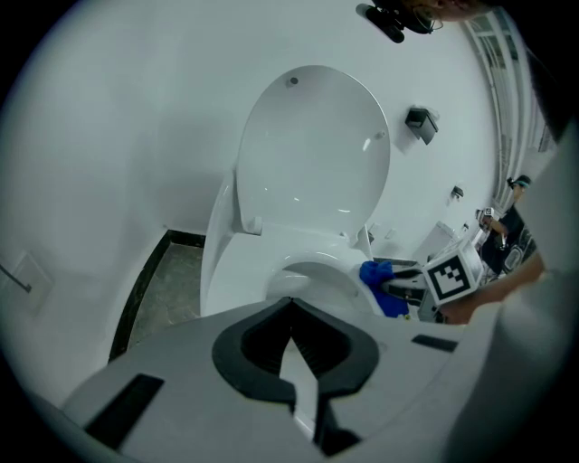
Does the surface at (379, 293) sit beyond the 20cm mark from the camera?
Yes.
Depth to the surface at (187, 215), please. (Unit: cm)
55.7
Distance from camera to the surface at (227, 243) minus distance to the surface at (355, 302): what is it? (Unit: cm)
-7.5
